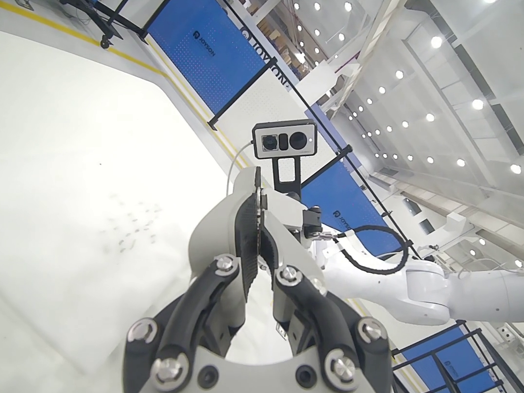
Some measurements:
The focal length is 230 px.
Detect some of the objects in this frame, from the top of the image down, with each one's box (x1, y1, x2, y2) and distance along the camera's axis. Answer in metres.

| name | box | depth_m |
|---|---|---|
| white partition panel | [217, 70, 335, 186] | 3.034 |
| blue partition panel | [302, 162, 400, 256] | 3.146 |

